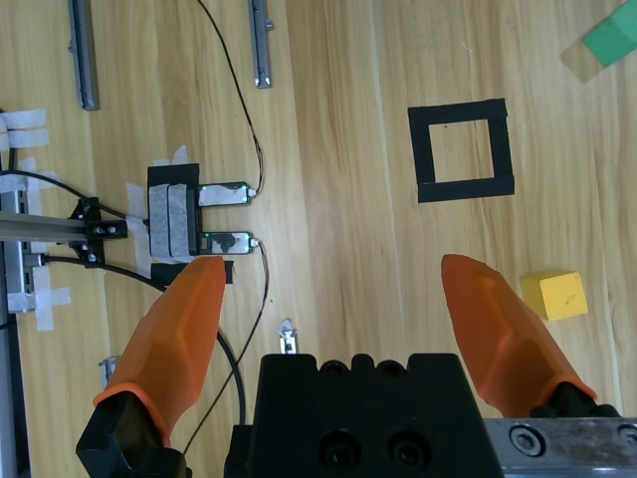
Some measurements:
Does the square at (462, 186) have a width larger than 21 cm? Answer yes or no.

No

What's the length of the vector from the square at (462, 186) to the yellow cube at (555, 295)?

13.9 cm

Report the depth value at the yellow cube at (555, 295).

37.0 cm

